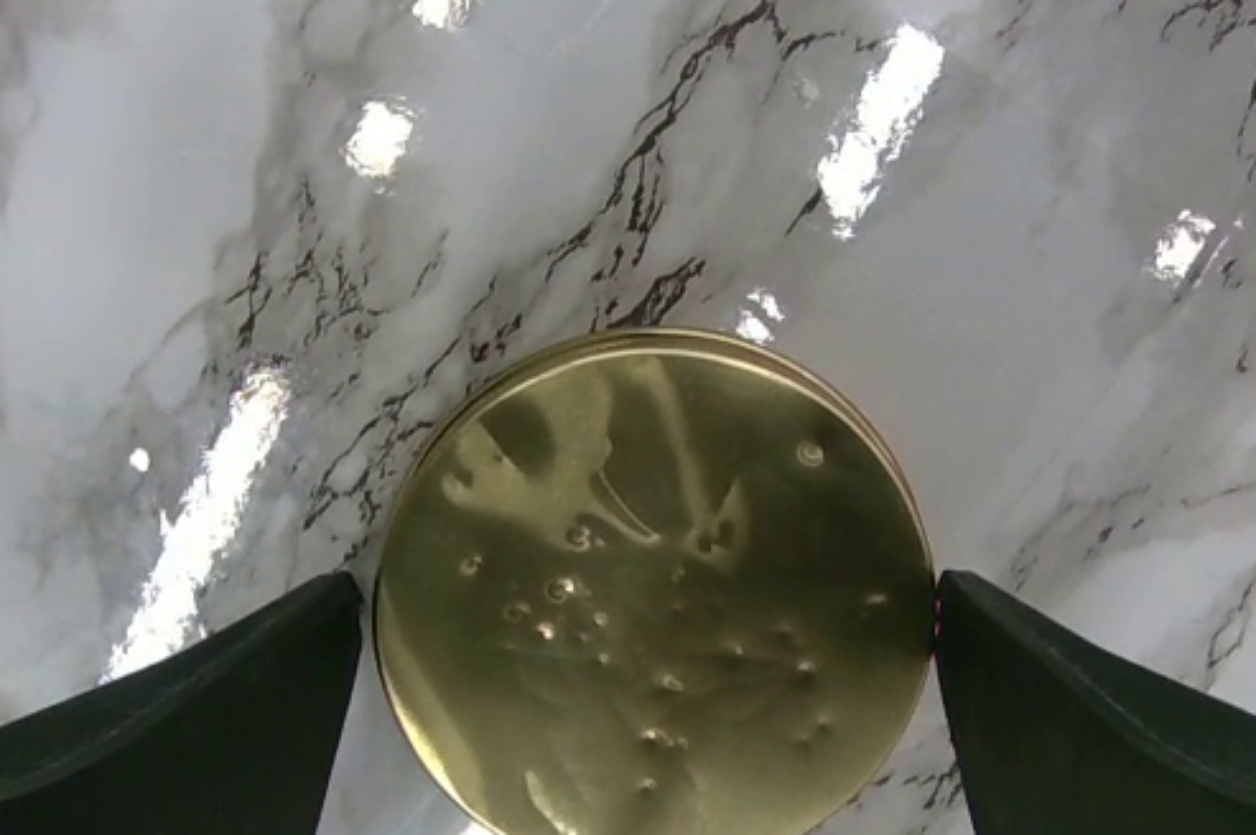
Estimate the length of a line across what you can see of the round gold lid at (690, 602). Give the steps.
Physical span ≈ 7.7 cm
Endpoints: (375, 602), (931, 602)
Span in pixels = 931 − 375 = 556 px
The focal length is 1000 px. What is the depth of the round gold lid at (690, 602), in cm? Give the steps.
Distance from the camera = focal length × physical span ÷ span in pixels = 1000 × 7.7 ÷ 556 = 13.8 cm
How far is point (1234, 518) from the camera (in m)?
0.160
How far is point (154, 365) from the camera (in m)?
0.145
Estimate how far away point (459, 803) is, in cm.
14.6
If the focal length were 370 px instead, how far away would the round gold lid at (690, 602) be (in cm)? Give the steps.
Distance from the camera = focal length × physical span ÷ span in pixels = 370 × 7.7 ÷ 556 = 5.1 cm
